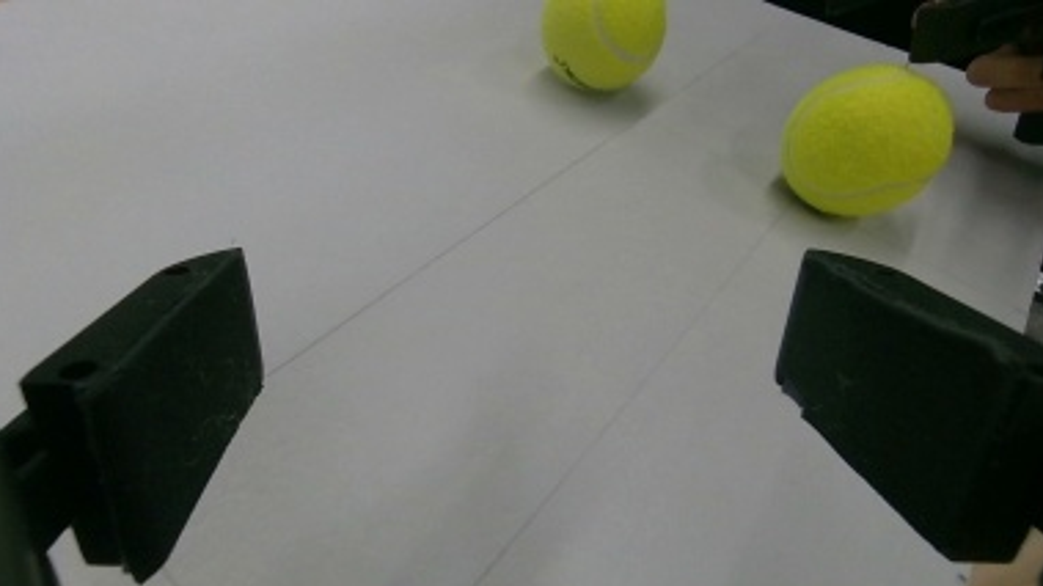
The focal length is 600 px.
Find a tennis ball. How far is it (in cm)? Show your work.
Pixel: (873, 125)
Edges: (868, 67), (868, 213)
Span in the image = 213 - 67 = 146 px
Actual span ≈ 6.2 cm
Distance from the camera = focal length * actual span / span in the image = 600 * 6.2 / 146 = 25.5 cm
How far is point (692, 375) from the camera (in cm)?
21.3
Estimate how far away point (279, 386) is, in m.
0.19
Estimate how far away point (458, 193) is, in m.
0.26
